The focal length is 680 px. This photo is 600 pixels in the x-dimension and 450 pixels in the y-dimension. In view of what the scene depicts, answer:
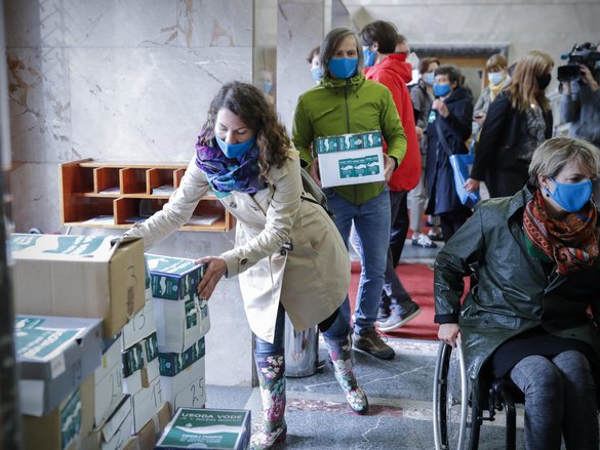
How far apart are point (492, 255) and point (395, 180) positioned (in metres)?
1.50

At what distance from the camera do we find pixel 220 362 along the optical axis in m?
3.19

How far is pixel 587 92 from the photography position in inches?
176

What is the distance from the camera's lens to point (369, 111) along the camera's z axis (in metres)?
3.06

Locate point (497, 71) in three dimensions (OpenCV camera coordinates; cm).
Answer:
(174, -135, 599)

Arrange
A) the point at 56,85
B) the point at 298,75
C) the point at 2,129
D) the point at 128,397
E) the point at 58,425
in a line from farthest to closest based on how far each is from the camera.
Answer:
the point at 298,75 > the point at 56,85 > the point at 128,397 > the point at 58,425 > the point at 2,129

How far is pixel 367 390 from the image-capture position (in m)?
3.14

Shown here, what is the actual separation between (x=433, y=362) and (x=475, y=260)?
132cm

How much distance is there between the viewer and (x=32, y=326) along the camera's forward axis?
1500 mm

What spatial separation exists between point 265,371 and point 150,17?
1570 mm

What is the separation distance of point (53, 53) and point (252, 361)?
5.33ft

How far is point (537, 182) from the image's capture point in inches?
88.1

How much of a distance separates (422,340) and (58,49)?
237 centimetres

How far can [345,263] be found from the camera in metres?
2.56

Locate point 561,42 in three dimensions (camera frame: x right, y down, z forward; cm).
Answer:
(337, -235, 877)

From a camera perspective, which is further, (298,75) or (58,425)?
(298,75)

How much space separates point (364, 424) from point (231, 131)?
54.6 inches

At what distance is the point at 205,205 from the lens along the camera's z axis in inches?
120

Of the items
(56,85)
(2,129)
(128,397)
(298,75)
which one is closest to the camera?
(2,129)

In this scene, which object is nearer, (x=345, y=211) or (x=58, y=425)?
(x=58, y=425)

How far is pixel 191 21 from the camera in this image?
2904 millimetres

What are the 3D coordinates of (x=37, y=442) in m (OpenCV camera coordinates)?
(-0.52, 0.43, 1.37)

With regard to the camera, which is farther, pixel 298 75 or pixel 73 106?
pixel 298 75
